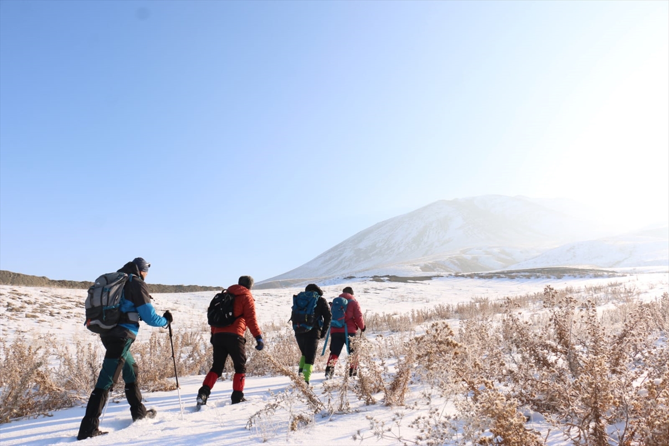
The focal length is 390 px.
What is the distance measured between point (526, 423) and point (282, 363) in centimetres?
478

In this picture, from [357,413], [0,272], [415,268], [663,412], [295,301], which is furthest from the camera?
[415,268]

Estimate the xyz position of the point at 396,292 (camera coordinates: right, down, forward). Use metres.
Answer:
(4.21, 4.78, 26.64)

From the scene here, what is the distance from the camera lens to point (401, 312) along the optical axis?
17719mm

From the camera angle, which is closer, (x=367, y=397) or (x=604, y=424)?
(x=604, y=424)

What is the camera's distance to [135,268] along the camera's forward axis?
4457mm

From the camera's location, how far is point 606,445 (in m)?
2.65

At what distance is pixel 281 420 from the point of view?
4.06 metres

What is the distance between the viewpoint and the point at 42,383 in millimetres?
5000

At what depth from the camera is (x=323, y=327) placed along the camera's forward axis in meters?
6.44

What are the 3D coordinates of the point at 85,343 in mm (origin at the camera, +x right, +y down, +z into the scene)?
(-6141, 2971, 9602)

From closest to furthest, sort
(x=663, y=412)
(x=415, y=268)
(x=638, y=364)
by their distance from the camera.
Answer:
1. (x=663, y=412)
2. (x=638, y=364)
3. (x=415, y=268)

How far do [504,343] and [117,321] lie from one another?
6031 mm

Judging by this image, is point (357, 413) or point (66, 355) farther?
point (66, 355)

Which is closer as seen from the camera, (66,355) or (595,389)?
(595,389)

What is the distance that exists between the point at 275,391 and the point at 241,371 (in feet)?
3.14

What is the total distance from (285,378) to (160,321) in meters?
3.27

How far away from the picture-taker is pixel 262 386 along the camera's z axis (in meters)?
6.23

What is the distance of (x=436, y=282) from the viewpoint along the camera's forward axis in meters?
35.4

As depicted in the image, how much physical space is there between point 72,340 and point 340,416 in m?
9.05

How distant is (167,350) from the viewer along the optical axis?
6.86m

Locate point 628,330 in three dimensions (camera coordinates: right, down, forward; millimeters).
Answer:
(3313, 1218, 4402)

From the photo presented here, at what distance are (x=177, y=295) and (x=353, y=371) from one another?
1875 centimetres
